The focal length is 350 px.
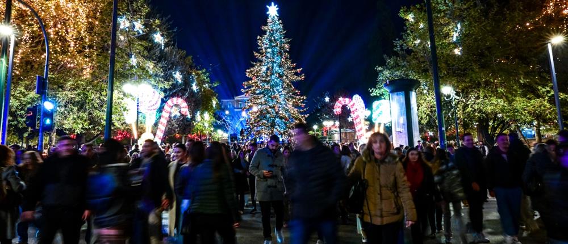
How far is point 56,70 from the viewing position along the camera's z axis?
19.0m

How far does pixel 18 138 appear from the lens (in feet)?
95.6

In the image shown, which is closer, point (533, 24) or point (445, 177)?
point (445, 177)

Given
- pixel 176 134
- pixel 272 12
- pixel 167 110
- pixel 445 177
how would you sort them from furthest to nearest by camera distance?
pixel 176 134, pixel 272 12, pixel 167 110, pixel 445 177

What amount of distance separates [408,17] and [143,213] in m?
25.7

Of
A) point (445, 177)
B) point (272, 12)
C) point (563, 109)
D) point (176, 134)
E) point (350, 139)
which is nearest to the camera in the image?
point (445, 177)

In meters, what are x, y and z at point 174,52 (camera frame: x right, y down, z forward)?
(-12.54, -7.94, 39.84)

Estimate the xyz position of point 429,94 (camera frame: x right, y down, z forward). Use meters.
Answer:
(10.54, -1.99, 25.25)

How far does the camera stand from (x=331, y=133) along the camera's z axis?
5647cm

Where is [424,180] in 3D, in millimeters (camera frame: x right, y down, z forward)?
(2515, 1056, 6270)

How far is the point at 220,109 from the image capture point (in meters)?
51.2

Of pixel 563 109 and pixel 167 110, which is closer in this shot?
pixel 167 110

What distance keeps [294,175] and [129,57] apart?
1996 centimetres

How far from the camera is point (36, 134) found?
87.4 feet

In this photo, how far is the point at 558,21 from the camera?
20906mm

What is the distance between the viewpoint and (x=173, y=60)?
3953cm

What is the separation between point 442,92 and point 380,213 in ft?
70.8

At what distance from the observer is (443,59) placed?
23.5 metres

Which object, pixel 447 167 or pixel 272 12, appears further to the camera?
pixel 272 12

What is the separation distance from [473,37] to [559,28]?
14.4 feet

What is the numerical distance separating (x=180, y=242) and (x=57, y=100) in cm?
1816

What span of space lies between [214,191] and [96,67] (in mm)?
18640

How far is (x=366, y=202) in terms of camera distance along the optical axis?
426 cm
